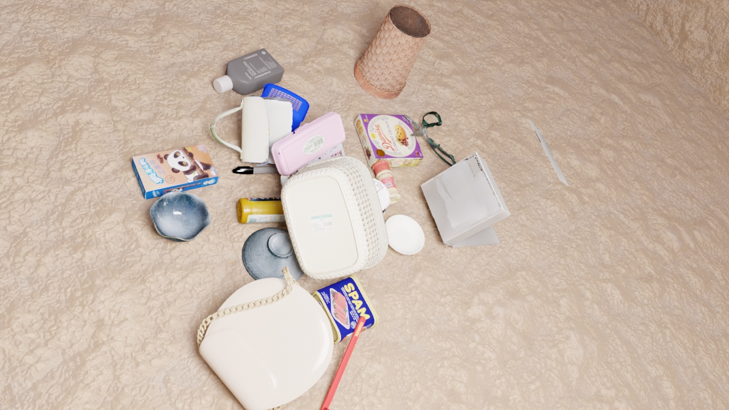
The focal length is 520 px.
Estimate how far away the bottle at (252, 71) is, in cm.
128.1
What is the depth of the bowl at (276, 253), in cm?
106.0
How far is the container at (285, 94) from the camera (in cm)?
123.2
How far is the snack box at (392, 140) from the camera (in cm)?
135.2
